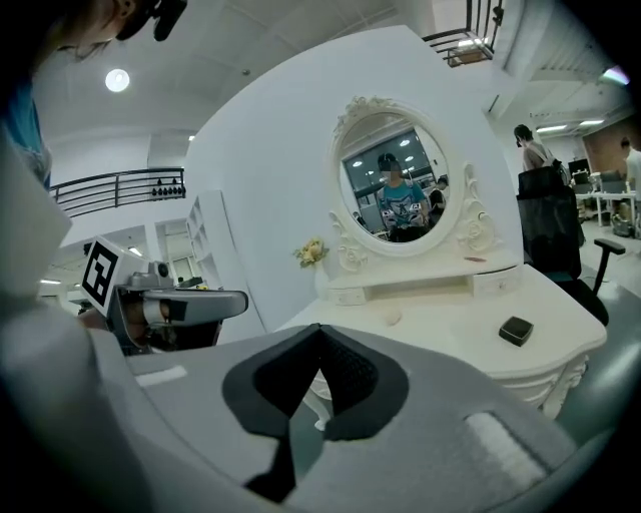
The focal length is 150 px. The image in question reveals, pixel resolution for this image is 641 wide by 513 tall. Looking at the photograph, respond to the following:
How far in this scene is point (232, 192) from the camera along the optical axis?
1.263m

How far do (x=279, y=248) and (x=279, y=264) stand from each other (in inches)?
4.68

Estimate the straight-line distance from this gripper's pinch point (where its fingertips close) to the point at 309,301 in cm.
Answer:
92.7

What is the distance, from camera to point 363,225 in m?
0.676

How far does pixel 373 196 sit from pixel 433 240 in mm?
307

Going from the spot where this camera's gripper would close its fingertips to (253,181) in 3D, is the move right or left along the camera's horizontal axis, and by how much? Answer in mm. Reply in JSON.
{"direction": "left", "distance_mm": 503}

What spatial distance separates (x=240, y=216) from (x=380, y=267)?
1223 millimetres

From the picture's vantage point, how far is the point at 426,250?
0.513 meters

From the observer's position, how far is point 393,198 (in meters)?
0.578

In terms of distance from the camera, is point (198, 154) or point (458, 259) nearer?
point (458, 259)

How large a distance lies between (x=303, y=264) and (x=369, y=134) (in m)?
0.680

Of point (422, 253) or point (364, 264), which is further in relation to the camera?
point (364, 264)

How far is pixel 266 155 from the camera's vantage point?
0.908 metres

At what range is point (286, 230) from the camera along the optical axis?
956 millimetres

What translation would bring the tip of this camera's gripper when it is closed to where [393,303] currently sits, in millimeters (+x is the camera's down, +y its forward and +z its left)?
(136, 418, -282)

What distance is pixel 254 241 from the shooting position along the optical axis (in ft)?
3.976

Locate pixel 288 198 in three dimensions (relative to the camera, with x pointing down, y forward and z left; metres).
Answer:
(-0.330, 0.882, 0.191)

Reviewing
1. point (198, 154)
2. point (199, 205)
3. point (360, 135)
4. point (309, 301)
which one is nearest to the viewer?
point (360, 135)

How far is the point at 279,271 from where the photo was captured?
1.106 meters

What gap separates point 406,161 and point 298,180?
55.5 centimetres

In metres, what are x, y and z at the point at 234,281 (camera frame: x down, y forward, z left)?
(0.284, 1.409, 0.869)

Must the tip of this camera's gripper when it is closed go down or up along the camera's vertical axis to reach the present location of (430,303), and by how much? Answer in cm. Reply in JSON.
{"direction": "down", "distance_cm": 11.5}

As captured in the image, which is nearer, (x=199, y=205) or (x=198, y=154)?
(x=199, y=205)

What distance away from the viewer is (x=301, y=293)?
3.354ft

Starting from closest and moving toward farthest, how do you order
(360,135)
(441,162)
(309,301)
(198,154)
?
(441,162) < (360,135) < (309,301) < (198,154)

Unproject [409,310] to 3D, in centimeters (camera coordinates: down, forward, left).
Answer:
(19.0, 44.4, -29.5)

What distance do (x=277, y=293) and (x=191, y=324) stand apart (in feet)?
3.758
